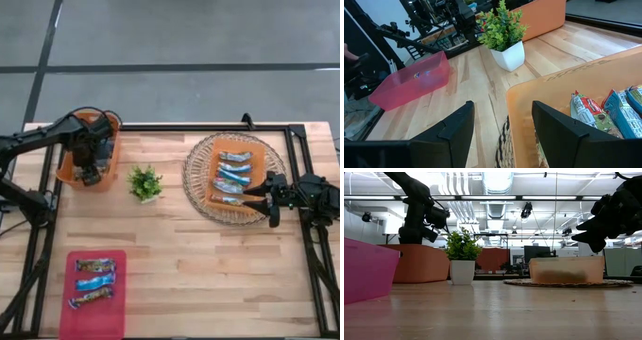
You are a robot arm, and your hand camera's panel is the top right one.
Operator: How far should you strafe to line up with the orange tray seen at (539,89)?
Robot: Right 6.2 cm.
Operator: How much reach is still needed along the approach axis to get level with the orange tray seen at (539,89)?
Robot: Approximately 11.9 cm.
